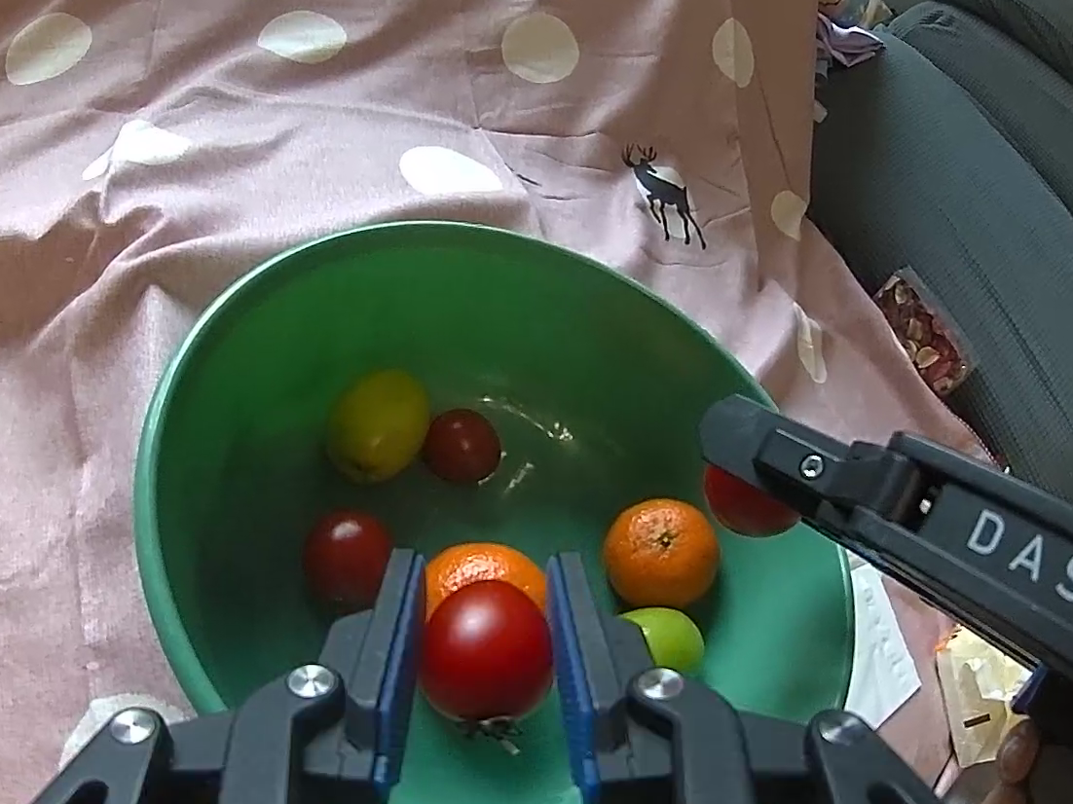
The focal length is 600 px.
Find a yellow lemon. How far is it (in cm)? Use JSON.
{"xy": [380, 422], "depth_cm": 19.8}
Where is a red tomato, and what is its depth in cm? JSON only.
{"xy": [487, 651], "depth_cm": 10.6}
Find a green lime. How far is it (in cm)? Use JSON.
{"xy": [672, 641], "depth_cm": 18.0}
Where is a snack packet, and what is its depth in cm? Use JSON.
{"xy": [925, 345], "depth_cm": 45.5}
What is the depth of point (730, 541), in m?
0.214
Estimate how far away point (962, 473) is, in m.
0.064
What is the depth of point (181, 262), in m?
0.201
